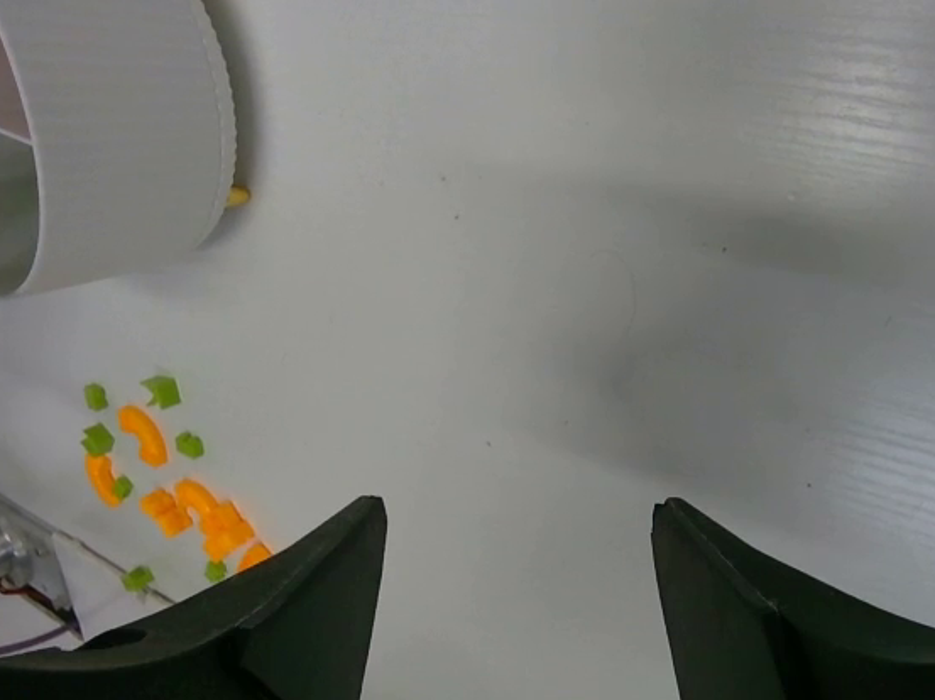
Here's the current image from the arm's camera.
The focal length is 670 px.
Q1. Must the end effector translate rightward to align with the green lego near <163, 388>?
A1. Nope

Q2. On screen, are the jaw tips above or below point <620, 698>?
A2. Above

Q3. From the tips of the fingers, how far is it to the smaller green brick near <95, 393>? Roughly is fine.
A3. Approximately 41 centimeters

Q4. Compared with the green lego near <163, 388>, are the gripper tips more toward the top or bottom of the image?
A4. Bottom

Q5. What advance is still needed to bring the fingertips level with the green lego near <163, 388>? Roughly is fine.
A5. Approximately 19 centimeters

